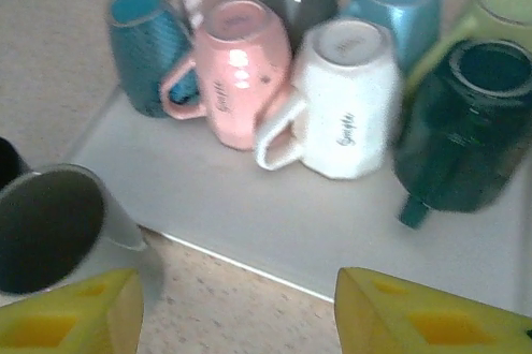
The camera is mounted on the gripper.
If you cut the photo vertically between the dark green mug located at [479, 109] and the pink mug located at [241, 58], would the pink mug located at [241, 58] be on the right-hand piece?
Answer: no
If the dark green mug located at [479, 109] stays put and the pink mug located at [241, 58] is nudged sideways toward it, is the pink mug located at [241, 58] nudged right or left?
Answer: right
